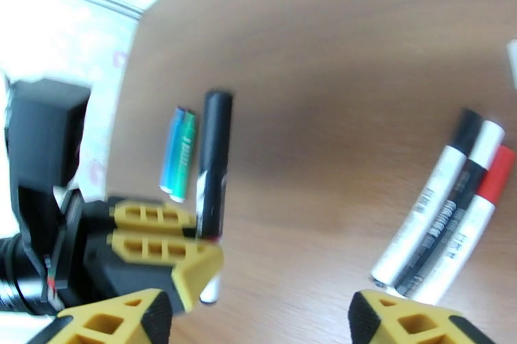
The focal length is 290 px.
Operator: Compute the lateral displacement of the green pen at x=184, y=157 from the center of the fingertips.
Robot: Laterally, the green pen at x=184, y=157 lies away from the gripper tips by 0.111 m left.
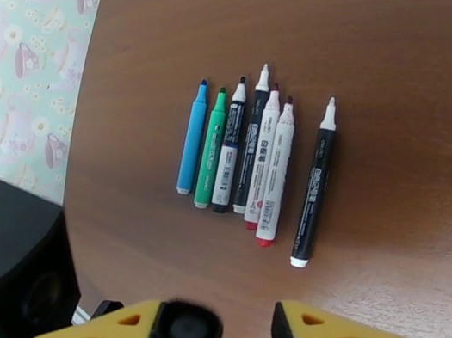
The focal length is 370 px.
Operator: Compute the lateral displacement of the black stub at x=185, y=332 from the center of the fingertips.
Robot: Laterally, the black stub at x=185, y=332 lies away from the gripper tips by 0.012 m left.
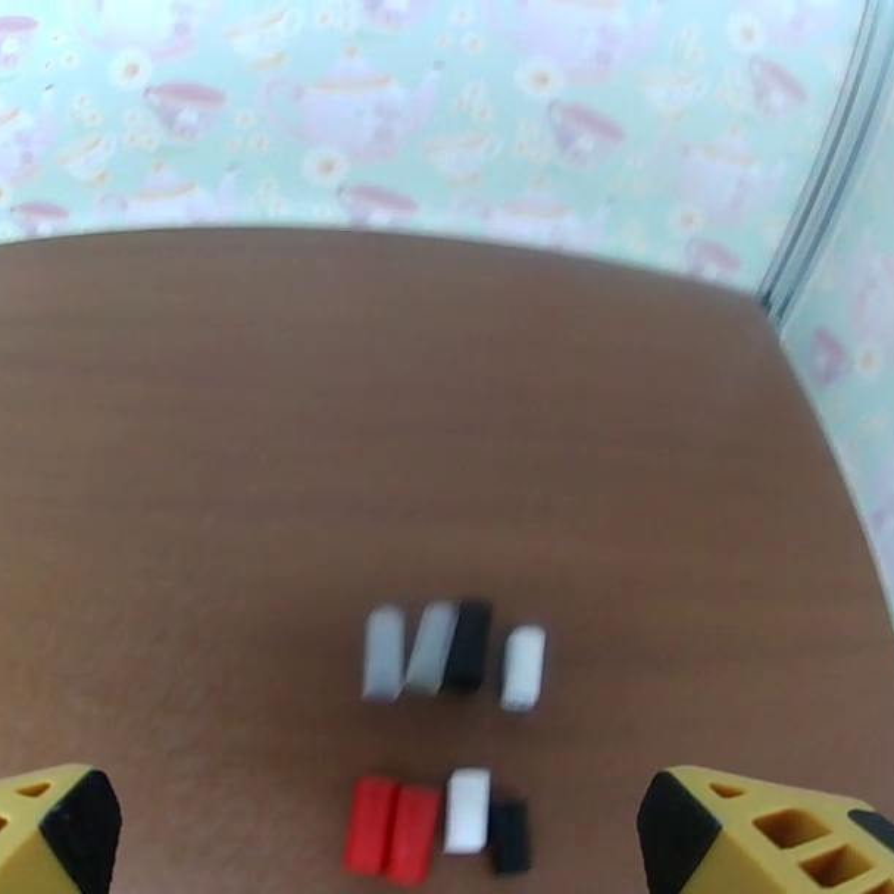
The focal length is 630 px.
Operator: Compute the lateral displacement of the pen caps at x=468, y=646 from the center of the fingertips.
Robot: Laterally, the pen caps at x=468, y=646 lies away from the gripper tips by 0.029 m right.
